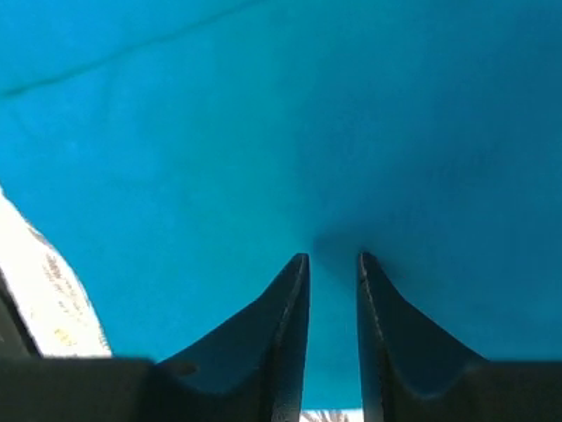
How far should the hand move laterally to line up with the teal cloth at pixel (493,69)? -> right by 1.4 inches
